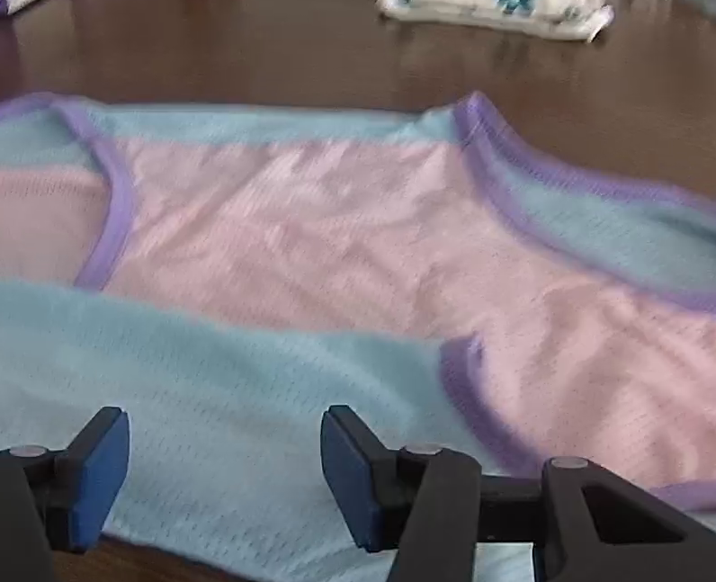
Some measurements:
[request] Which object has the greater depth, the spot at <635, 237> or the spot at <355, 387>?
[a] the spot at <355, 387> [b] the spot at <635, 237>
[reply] b
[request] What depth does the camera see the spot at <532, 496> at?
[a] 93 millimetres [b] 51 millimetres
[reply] a
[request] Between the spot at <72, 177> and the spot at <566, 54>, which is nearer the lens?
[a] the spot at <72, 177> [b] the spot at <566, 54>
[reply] a
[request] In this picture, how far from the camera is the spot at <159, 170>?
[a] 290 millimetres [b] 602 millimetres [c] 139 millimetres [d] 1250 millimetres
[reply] a
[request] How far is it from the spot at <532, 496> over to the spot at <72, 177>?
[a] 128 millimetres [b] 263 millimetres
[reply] b
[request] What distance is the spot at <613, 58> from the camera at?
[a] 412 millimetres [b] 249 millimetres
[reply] a
